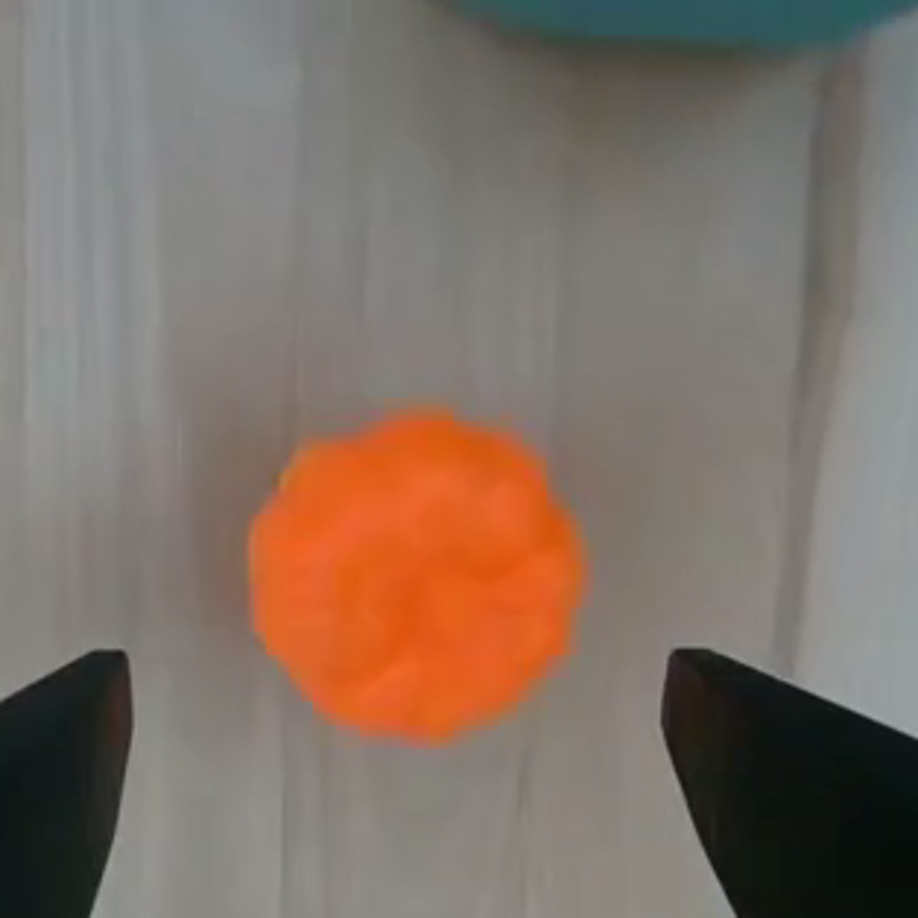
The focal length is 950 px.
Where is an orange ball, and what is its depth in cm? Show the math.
Location: (413, 539)
Edges: (257, 632), (574, 529)
Apparent size = sqrt((574 - 257)**2 + (632 - 529)**2) = 333 px
Physical size ~ 4.9 cm
Depth = focal length * physical size / apparent size = 950 * 4.9 / 333 = 14.0 cm
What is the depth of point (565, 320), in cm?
17.0
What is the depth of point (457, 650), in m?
0.138
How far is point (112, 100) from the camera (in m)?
0.159
